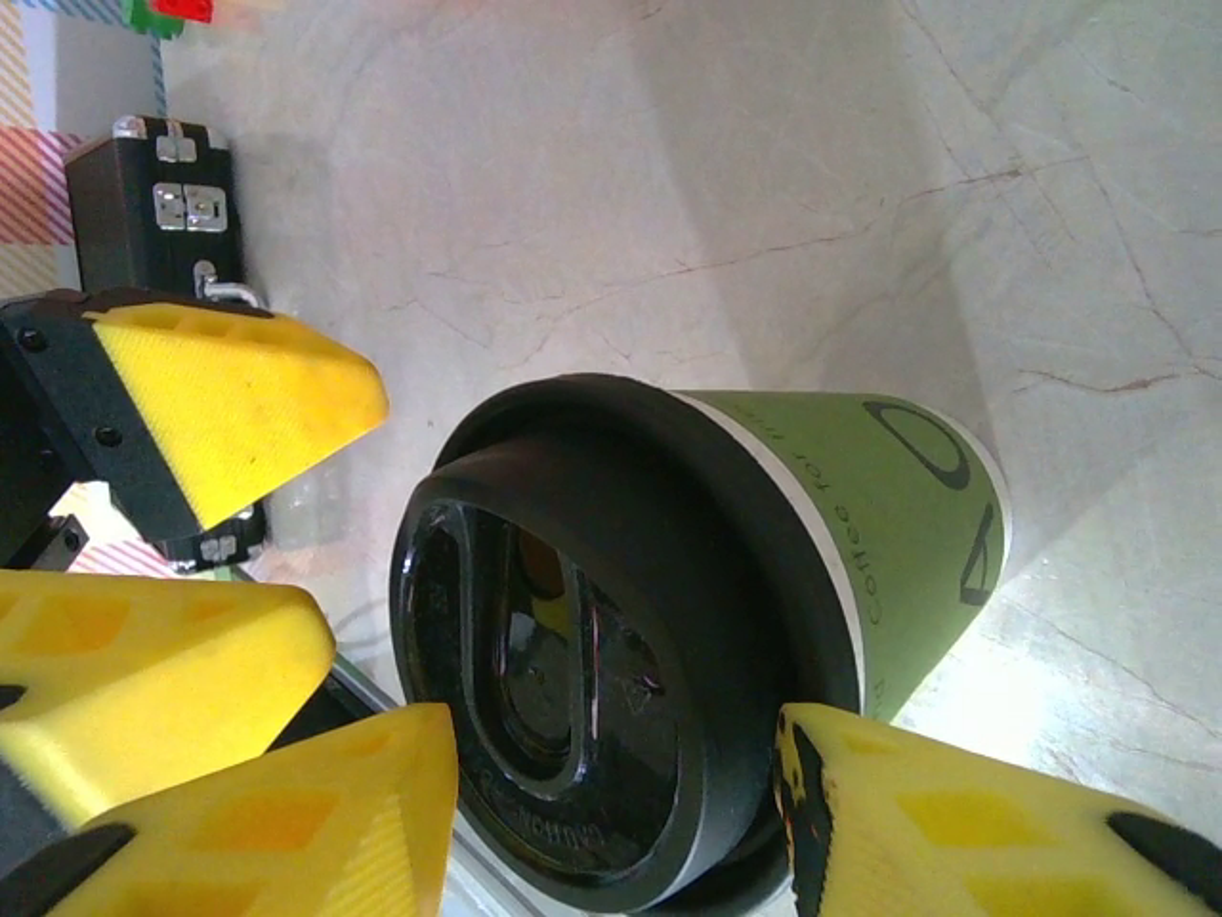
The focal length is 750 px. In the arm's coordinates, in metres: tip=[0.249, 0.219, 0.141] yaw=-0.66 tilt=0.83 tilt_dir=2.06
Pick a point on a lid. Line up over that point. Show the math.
Lid: at (573, 650)
Going straight down, the gripper lands at: (653, 723)
Offset right in the picture ~ -0.013 m
Offset up in the picture ~ 0.007 m
Picture right, in the arm's axes = (cos(yaw), sin(yaw)) = (cos(-0.66), sin(-0.66)) = (0.790, -0.613)
Picture up, in the arm's axes = (-sin(yaw), cos(yaw)) = (0.613, 0.790)
Move = offset right * picture right + offset up * picture up = -0.013 * (0.790, -0.613) + 0.007 * (0.613, 0.790) = (-0.006, 0.013) m
New position = tip + move = (0.249, 0.219) + (-0.006, 0.013) = (0.243, 0.232) m
Distance to move = sqrt((-0.006)**2 + 0.013**2) = 0.014 m
Already lined up (within 0.02 m)? 0.014 < 0.02, so yes
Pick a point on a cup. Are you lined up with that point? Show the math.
Cup: at (898, 535)
Going straight down, the gripper lands at: (653, 723)
Offset right in the picture ~ 0.010 m
Offset up in the picture ~ 0.018 m
Picture right, in the arm's axes = (cos(yaw), sin(yaw)) = (cos(-0.66), sin(-0.66)) = (0.790, -0.613)
Picture up, in the arm's axes = (-sin(yaw), cos(yaw)) = (0.613, 0.790)
Move = offset right * picture right + offset up * picture up = 0.010 * (0.790, -0.613) + 0.018 * (0.613, 0.790) = (0.019, 0.008) m
New position = tip + move = (0.249, 0.219) + (0.019, 0.008) = (0.268, 0.227) m
Distance to move = sqrt(0.019**2 + 0.008**2) = 0.021 m
Lined up (within 0.02 m)? 0.021 >= 0.02, so no
